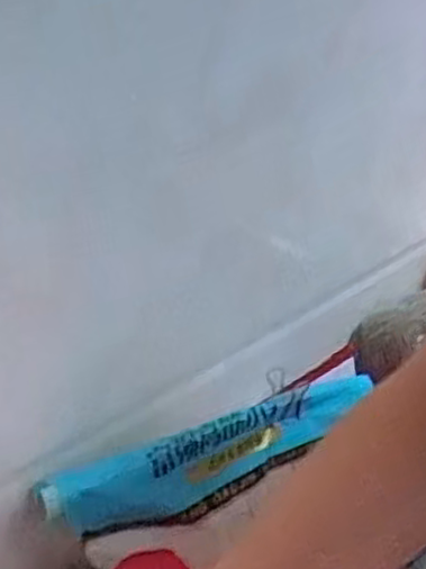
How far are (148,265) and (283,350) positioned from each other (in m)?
0.190

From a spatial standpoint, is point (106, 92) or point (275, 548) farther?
point (106, 92)

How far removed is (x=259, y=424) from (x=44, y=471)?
0.492 feet

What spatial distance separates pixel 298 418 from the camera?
577mm

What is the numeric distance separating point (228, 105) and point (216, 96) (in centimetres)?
1.3

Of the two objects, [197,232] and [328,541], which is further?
[197,232]

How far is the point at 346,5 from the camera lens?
0.568m

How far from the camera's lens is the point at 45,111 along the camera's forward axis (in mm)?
444

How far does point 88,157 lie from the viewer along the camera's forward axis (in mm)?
475

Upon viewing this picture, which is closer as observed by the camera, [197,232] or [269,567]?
[269,567]

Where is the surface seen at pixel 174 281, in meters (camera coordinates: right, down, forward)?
(-0.025, -0.002, 0.539)

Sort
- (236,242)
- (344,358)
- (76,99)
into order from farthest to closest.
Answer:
(344,358) → (236,242) → (76,99)

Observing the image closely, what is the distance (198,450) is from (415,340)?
0.263 m

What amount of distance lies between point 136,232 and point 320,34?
7.63 inches

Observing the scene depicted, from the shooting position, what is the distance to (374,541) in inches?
16.03

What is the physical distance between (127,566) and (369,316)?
352 millimetres

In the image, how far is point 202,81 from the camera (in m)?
0.496

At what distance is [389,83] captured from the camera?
674 millimetres

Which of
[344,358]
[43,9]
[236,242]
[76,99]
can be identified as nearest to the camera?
[43,9]

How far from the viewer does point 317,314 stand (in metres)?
0.694

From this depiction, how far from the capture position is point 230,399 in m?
0.636

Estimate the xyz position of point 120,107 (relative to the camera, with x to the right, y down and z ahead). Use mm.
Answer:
(-53, -102, 471)

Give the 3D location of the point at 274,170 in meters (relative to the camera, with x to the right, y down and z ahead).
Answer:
(0.044, -0.081, 0.577)
